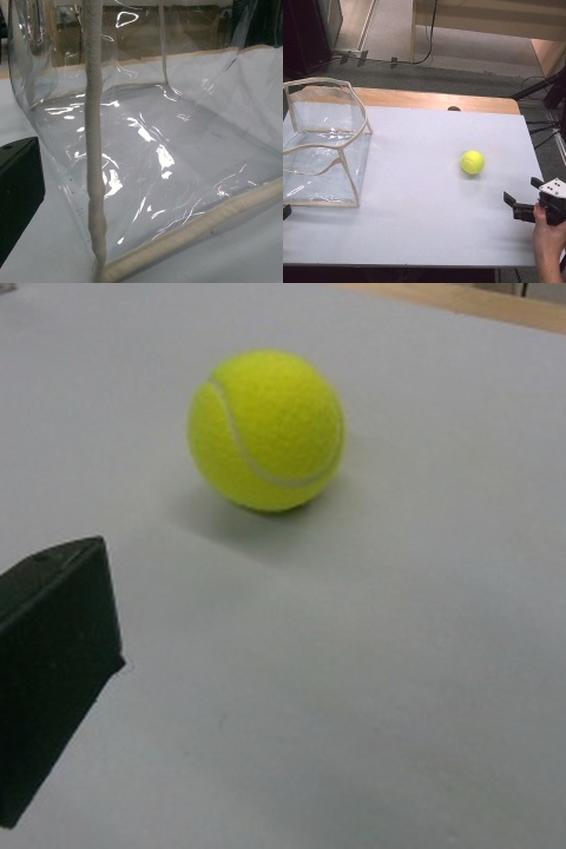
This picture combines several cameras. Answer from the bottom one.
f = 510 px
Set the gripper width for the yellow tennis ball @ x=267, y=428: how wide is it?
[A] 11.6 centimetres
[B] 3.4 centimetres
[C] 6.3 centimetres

[C]

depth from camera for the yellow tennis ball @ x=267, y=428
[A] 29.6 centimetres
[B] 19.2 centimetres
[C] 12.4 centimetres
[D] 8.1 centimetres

[B]

